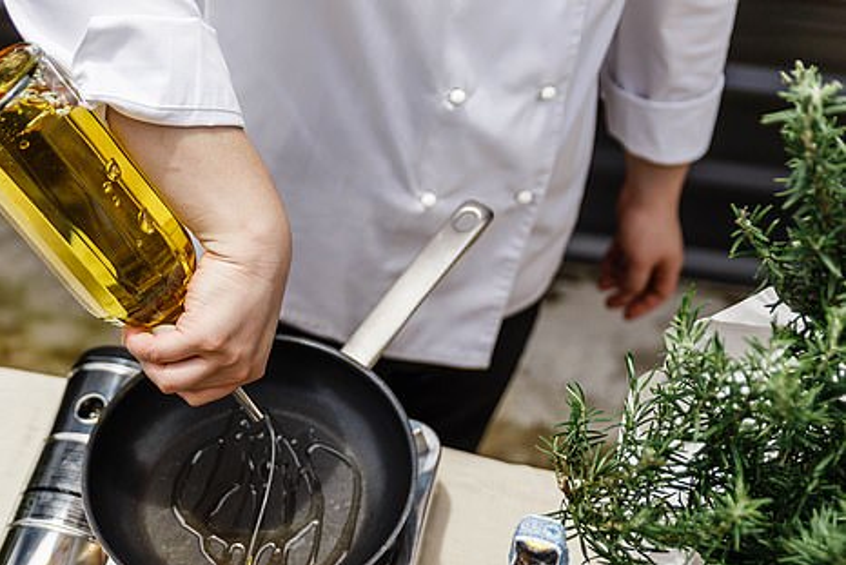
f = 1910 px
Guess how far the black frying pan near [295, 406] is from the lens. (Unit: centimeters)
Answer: Around 143.9 centimeters.
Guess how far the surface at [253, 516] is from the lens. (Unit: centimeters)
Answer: Around 137.1 centimeters.
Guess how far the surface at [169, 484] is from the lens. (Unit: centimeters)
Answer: Around 140.0 centimeters.
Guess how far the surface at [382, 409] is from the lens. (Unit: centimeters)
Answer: Around 140.7 centimeters.
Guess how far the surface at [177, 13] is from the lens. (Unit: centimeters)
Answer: Around 126.1 centimeters.
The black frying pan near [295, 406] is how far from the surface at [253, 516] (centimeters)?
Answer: Around 10.9 centimeters.
